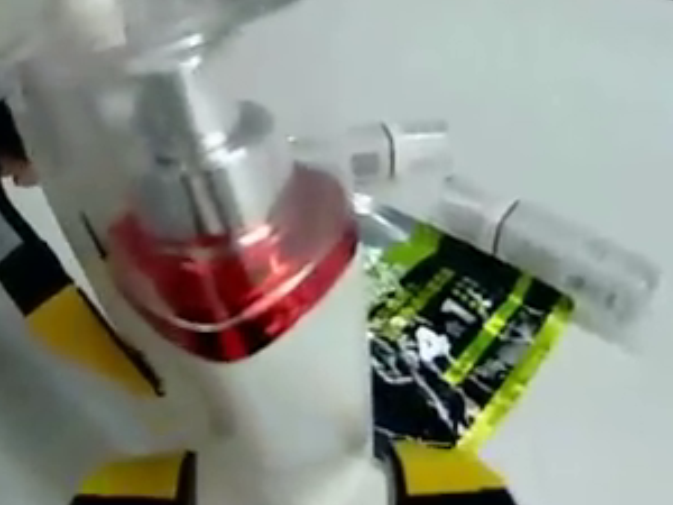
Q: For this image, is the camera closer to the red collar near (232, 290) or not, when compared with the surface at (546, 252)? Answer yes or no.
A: Yes
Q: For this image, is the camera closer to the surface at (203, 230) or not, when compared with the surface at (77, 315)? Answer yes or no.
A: Yes
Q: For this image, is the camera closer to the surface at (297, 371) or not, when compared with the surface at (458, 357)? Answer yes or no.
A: Yes
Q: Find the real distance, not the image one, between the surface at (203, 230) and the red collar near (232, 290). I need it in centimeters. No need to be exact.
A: 1
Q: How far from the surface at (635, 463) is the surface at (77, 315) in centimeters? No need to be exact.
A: 21
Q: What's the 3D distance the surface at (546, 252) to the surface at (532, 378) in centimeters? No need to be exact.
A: 6
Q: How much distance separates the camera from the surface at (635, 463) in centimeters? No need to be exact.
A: 15
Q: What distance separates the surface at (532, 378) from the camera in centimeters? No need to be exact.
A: 18
